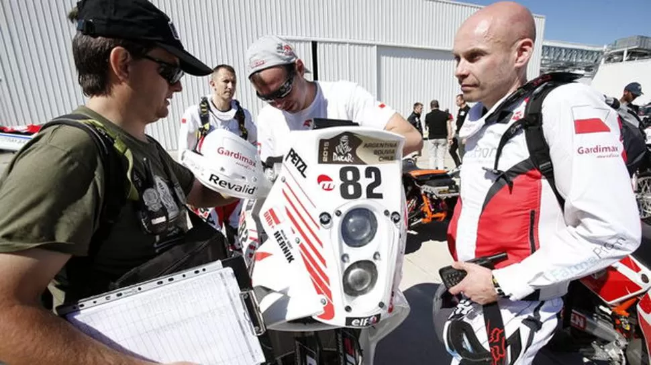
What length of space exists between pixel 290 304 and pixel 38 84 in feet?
46.8

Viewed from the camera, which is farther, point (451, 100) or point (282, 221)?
point (451, 100)

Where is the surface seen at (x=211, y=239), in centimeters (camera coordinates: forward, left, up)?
(135, 45, -22)

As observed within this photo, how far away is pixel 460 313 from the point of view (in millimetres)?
1652

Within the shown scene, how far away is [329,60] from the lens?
14820mm

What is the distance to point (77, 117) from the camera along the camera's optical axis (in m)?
1.12

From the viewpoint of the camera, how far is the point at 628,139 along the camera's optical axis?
196 centimetres

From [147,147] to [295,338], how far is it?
1.07m

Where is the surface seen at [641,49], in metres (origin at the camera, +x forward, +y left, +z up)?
(28.75, -26.29, 11.01)

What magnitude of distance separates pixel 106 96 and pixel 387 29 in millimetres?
16205

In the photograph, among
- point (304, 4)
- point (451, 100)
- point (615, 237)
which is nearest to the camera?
point (615, 237)

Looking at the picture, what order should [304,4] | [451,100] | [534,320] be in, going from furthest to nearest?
[451,100], [304,4], [534,320]

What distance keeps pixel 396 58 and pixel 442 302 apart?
51.7 feet

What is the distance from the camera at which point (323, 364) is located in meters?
1.54

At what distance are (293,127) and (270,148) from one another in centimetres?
24

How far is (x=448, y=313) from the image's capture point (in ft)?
6.29

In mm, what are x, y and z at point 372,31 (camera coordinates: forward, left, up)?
(15352, -2069, 6713)

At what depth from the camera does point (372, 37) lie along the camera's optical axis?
50.5 ft

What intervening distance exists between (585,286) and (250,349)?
2.46 meters

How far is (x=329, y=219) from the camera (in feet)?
3.90

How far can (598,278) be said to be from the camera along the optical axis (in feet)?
7.40

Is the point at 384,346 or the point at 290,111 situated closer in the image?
the point at 290,111

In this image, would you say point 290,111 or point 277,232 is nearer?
point 277,232
